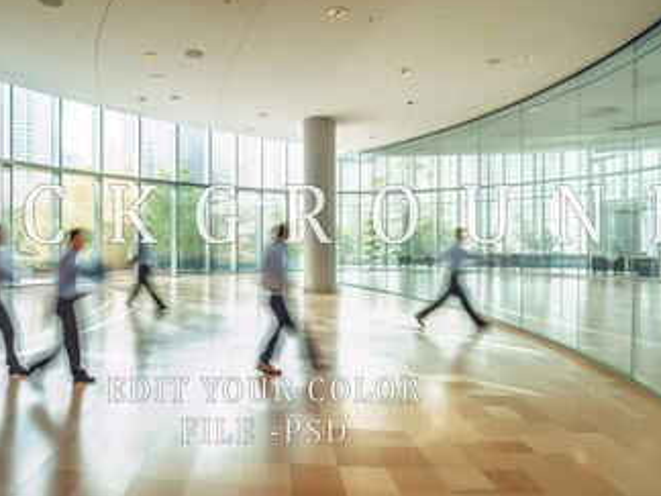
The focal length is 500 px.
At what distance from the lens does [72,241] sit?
5.38 meters

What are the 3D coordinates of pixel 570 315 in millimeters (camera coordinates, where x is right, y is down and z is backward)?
(4310, 1218, -9787)

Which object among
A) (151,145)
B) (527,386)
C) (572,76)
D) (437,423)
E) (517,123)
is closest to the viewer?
(437,423)

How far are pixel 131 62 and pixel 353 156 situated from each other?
10.2m

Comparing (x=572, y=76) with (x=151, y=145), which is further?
(x=151, y=145)

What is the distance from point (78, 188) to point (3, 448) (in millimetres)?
14188

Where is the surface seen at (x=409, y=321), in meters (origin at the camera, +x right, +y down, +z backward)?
(1.47, 1.43, -10.11)

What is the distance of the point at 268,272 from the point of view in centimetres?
593

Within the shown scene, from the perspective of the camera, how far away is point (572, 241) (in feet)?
29.7

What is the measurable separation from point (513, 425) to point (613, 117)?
4875mm

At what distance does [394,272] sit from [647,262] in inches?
347

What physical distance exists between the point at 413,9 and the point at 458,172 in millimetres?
6298

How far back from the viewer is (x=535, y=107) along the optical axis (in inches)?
384

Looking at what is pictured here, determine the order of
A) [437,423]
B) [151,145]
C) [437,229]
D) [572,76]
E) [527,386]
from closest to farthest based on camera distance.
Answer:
[437,423] → [527,386] → [572,76] → [437,229] → [151,145]

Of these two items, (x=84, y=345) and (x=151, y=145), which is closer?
(x=84, y=345)

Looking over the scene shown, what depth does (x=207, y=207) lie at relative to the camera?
1812cm

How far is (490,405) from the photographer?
5.13m

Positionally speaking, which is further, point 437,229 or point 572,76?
point 437,229

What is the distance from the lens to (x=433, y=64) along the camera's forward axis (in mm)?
8621

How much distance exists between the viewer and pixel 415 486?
3.39 m

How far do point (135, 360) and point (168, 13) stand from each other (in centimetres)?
489

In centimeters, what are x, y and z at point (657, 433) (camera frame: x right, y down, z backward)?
(278, 160, -473)

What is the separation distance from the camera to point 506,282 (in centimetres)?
1044
